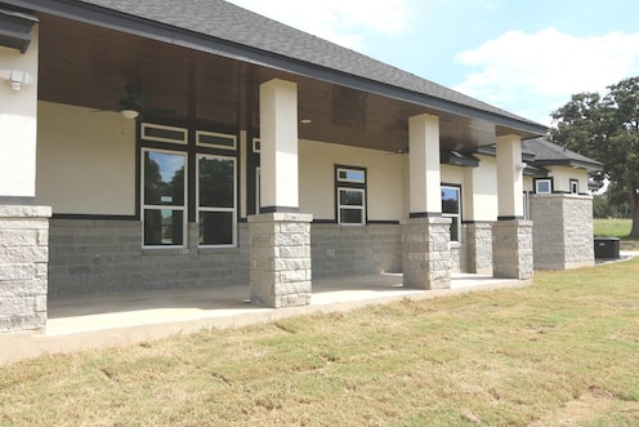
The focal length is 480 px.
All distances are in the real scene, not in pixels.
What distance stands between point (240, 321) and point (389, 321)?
2.10m

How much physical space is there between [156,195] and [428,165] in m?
5.15

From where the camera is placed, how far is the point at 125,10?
5231 mm

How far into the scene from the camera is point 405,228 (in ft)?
29.8

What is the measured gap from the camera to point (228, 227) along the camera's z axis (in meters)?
10.1

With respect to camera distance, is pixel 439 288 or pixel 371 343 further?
pixel 439 288

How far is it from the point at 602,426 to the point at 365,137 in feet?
27.6

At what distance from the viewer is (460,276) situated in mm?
11419

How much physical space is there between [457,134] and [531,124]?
1.52 m

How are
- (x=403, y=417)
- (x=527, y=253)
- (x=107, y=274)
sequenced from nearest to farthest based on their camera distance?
(x=403, y=417), (x=107, y=274), (x=527, y=253)

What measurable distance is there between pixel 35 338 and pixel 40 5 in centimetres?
328

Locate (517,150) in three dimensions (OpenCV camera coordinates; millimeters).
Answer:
(4437, -1426, 11042)

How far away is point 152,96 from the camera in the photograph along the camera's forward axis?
7.96 meters

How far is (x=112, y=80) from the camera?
6.98 meters

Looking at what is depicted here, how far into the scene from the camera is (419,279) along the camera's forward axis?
882 cm

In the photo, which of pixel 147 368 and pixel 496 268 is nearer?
pixel 147 368

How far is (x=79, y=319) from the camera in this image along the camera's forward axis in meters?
5.67

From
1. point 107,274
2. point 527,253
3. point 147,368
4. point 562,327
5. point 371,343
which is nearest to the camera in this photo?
point 147,368

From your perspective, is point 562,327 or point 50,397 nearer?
point 50,397

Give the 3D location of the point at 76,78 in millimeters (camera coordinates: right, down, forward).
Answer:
(-3527, -1965, 6814)

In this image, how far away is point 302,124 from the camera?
32.5ft

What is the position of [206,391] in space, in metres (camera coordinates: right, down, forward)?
(-0.95, 1.49, 4.02)

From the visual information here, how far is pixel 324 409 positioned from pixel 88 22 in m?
4.47
